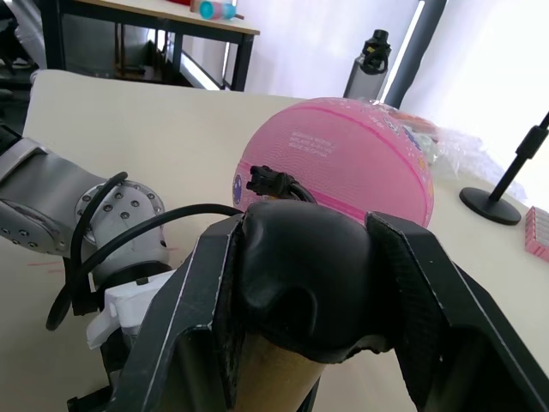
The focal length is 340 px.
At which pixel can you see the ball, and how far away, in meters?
[344, 163], 0.237 meters

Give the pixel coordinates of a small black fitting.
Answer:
(268, 181)

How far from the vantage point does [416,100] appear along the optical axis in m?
0.998

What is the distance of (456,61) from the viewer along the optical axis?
2.902ft

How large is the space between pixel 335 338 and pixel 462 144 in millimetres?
654

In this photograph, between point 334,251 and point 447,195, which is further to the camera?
point 447,195

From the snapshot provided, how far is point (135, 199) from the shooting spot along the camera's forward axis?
243mm

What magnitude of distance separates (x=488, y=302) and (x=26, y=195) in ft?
0.823

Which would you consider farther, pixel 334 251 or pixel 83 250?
pixel 83 250

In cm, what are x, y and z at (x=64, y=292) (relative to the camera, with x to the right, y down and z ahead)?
(-12.3, 5.2, 19.5)

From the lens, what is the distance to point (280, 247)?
7.1cm

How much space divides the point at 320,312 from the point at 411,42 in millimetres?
1106

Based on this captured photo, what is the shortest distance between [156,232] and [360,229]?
0.620 feet

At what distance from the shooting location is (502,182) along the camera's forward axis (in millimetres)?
564

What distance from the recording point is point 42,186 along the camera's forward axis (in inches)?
8.65

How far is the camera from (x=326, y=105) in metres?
0.271

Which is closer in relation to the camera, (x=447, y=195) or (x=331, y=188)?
(x=331, y=188)

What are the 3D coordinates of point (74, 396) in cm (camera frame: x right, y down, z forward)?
(-12.3, 11.9, 20.4)

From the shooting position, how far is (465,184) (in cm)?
64.5
